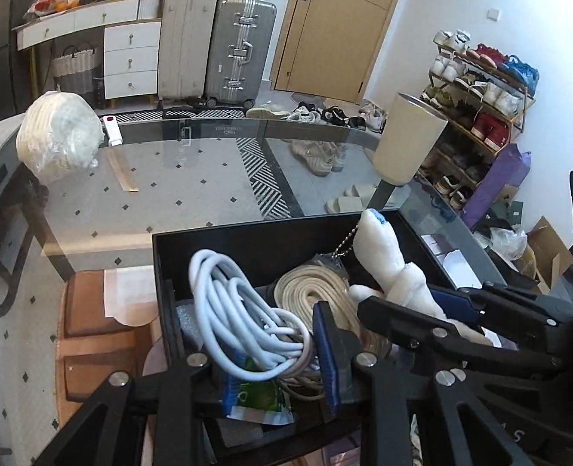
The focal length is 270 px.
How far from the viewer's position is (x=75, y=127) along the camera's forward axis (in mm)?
219

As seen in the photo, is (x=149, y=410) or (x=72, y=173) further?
(x=72, y=173)

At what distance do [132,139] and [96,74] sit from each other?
1.440 meters

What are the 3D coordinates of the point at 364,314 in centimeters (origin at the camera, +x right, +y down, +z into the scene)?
(3.9, 4.0, 12.4)

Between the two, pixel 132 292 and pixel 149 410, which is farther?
pixel 132 292

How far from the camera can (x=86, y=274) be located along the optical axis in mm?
165

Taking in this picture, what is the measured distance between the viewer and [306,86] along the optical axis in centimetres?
202.5

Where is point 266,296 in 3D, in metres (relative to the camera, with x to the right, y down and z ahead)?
(-0.014, 0.045, 0.185)

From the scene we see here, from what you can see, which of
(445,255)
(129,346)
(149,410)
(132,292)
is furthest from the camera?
(445,255)

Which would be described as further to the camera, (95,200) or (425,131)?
(425,131)

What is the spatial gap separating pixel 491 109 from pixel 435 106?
1.278 ft

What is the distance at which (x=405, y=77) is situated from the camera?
1.737 meters

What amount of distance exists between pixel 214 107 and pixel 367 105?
4.673 feet

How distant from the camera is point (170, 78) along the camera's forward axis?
4.095 feet

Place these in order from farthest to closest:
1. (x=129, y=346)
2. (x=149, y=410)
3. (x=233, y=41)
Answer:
(x=233, y=41), (x=129, y=346), (x=149, y=410)

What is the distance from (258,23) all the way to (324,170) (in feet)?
4.429

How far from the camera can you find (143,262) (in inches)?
7.56

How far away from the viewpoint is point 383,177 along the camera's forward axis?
374 millimetres

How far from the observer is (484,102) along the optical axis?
966 mm

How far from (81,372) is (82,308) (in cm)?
5.0

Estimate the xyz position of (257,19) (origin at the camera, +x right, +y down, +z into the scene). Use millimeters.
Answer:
(-156, -1186, 1109)

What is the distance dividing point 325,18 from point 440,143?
1.313 metres

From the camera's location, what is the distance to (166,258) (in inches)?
5.15
